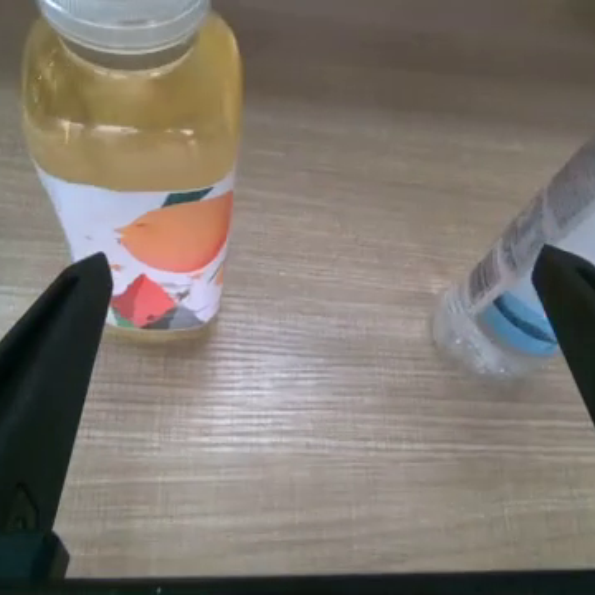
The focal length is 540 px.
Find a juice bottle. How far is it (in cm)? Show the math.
Location: (134, 166)
Opposite edges: (37, 168), (235, 168)
Size in pixels = 235 - 37 = 198 px
Actual size ≈ 6.0 cm
Depth = focal length × actual size / size in pixels = 540 × 6.0 / 198 = 16.4 cm
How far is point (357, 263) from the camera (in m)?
0.318
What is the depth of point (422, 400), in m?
0.288
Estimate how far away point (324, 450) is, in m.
0.270
